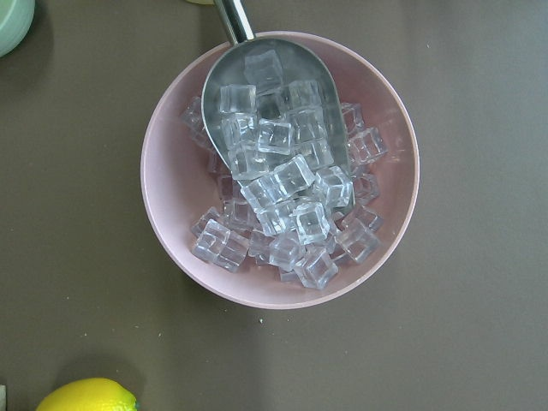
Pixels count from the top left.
<question>I need the actual distance from the surface at (472, 356) to the surface at (402, 63), not the on-screen one. I need it in millimetres. Leave out the unit.</question>
<answer>281</answer>
<question>What depth does the camera see the surface at (502, 52) at, in millimetres? Leave out the unit.</question>
<answer>371</answer>
<question>In this photo, does the surface at (402, 63) lie less than 700 mm from the point the shot was taken from? Return a boolean.</question>
<answer>true</answer>
